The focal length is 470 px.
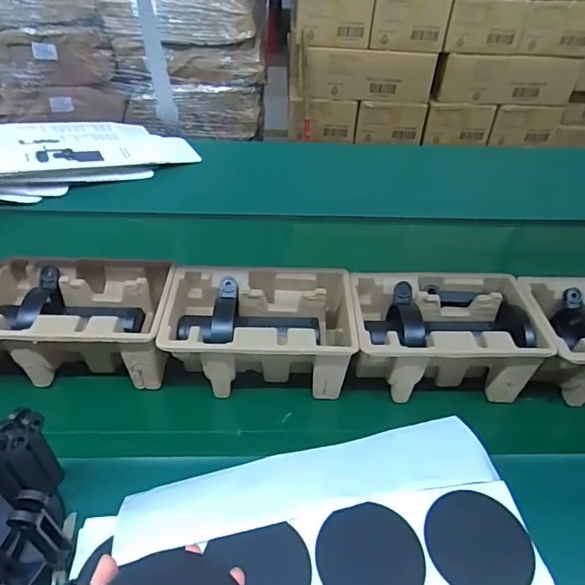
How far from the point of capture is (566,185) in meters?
1.102

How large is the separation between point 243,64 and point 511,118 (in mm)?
1049

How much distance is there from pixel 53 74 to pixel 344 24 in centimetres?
108.4

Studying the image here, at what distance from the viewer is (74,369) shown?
623mm

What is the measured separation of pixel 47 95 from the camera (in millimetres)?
1795

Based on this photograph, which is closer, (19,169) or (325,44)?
(19,169)

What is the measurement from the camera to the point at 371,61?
170.6 cm

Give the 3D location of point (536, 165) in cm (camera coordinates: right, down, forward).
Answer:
(60.6, -31.6, 117.6)

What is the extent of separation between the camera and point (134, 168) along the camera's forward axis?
1020 millimetres

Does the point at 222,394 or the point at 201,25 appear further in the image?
the point at 201,25

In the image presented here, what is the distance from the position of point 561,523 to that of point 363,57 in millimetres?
1614

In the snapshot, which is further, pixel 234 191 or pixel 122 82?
pixel 122 82

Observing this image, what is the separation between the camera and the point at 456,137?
1870 millimetres

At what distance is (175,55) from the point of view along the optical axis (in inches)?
67.68

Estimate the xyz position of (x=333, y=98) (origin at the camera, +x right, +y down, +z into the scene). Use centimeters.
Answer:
(15.1, -71.8, 175.3)

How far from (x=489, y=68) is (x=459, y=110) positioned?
16.8 centimetres

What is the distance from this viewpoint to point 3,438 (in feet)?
1.248

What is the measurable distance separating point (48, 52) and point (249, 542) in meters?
1.902

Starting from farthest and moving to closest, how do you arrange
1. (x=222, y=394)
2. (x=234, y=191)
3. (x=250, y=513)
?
(x=234, y=191) > (x=222, y=394) > (x=250, y=513)

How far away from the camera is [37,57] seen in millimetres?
1719

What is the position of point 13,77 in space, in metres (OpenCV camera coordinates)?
(-1.032, -0.794, 1.747)

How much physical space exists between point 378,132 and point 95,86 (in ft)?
3.596

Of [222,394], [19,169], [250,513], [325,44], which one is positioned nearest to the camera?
[250,513]
